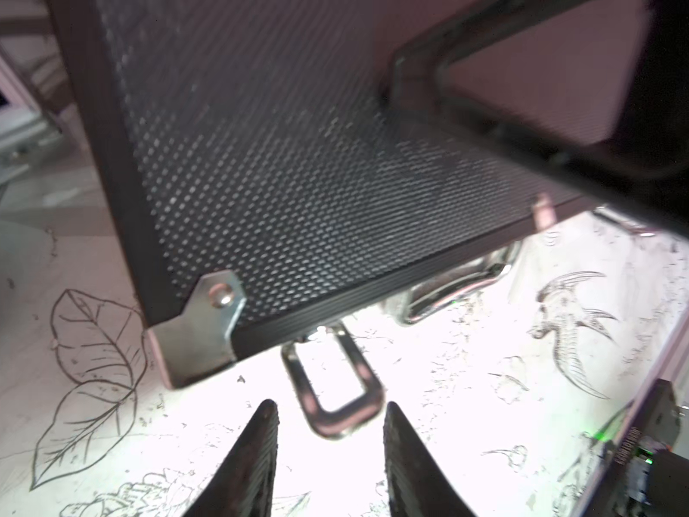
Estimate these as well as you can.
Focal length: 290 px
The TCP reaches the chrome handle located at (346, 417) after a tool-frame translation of 4 mm right, 11 mm up and 8 mm back.
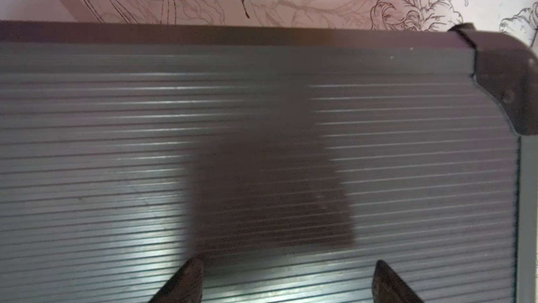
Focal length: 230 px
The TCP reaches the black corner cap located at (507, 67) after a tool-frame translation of 103 mm right, 67 mm up and 51 mm forward.
